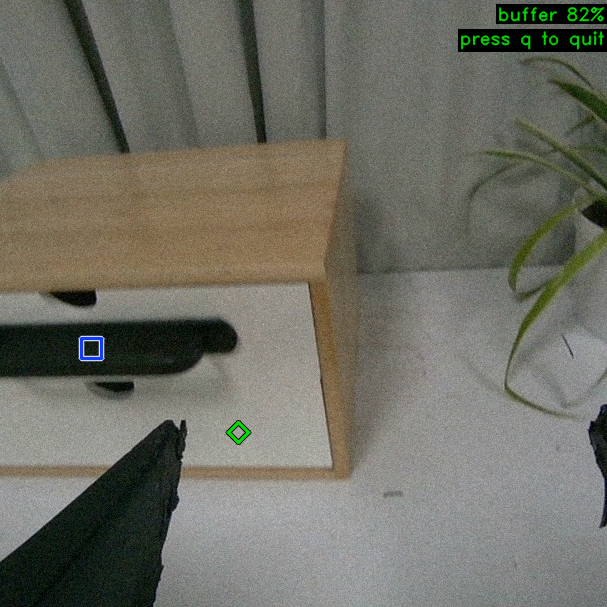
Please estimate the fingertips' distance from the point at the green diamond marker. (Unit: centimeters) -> about 32.4 centimeters
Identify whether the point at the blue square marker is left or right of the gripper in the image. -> left
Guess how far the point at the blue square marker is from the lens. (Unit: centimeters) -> about 33.1 centimeters
